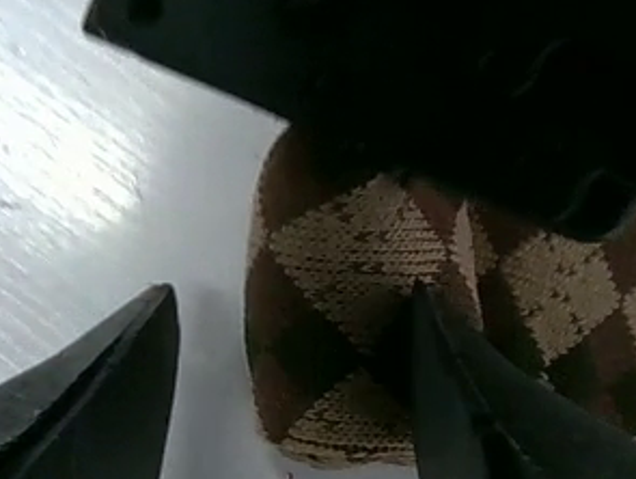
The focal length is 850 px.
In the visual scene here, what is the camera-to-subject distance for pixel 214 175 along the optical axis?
18.4 cm

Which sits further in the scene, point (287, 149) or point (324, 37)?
point (287, 149)

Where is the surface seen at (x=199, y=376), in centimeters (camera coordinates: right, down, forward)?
(-2.4, 2.8, 17.6)

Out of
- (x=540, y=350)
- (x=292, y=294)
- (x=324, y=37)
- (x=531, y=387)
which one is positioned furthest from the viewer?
(x=540, y=350)

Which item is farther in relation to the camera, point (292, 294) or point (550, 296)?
point (550, 296)

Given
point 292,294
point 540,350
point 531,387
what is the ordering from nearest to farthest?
point 531,387 → point 292,294 → point 540,350

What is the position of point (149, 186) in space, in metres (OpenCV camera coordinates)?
(-0.036, -0.011, 0.181)

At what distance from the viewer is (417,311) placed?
0.135 metres

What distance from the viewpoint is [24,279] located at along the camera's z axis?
6.80 inches

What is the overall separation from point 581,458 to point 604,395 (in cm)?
11.1

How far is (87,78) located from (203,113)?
2.6cm

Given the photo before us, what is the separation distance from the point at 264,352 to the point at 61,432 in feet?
0.212

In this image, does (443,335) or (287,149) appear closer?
(443,335)

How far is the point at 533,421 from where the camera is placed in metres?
0.088

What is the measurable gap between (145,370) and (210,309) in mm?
54

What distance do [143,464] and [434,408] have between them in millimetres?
44

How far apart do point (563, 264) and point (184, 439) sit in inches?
3.46

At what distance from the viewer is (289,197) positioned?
0.479ft

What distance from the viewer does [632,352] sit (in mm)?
184

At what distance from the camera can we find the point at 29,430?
0.281 feet

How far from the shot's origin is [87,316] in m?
0.174

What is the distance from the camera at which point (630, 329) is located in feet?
0.607

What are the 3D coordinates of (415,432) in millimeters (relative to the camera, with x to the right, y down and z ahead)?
(15, 31, 137)
